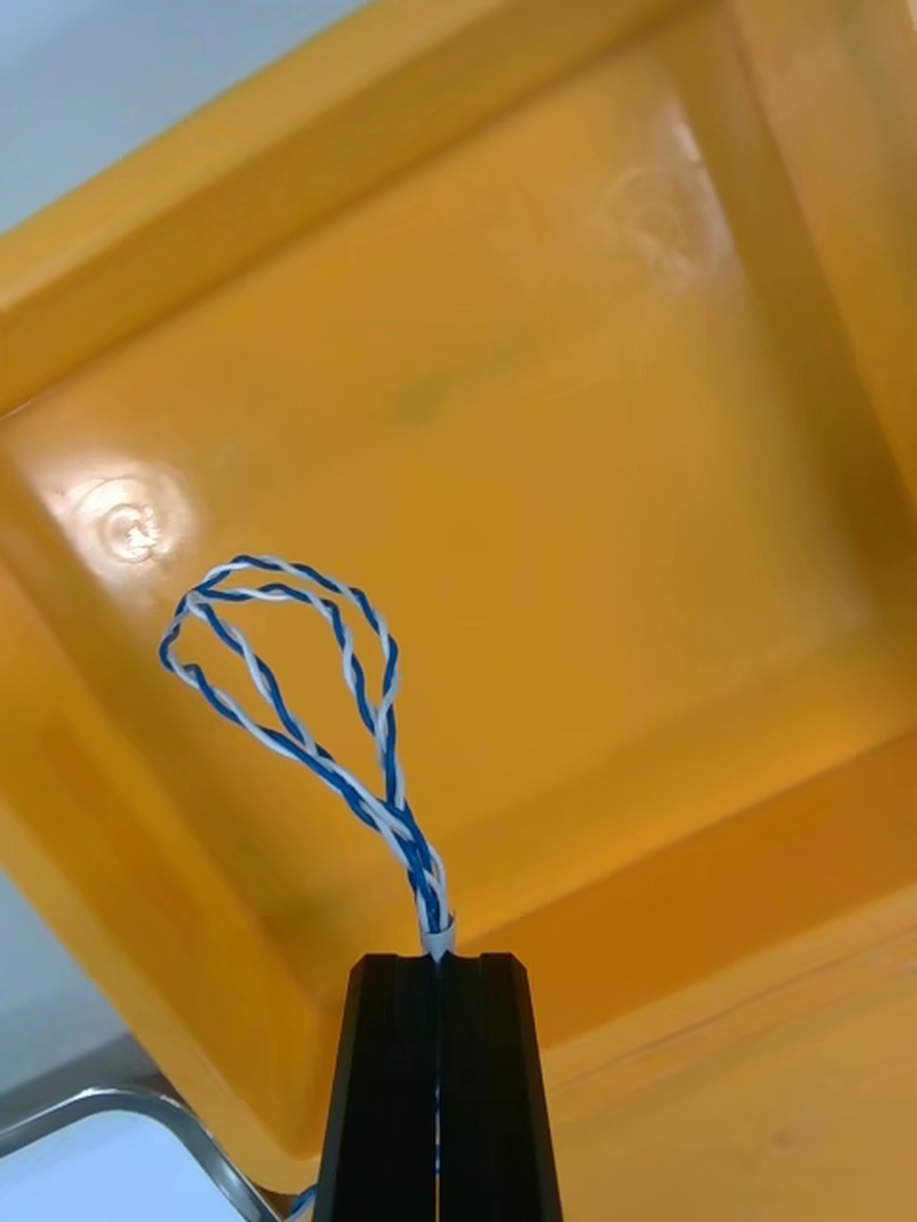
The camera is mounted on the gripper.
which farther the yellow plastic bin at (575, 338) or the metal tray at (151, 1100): The metal tray.
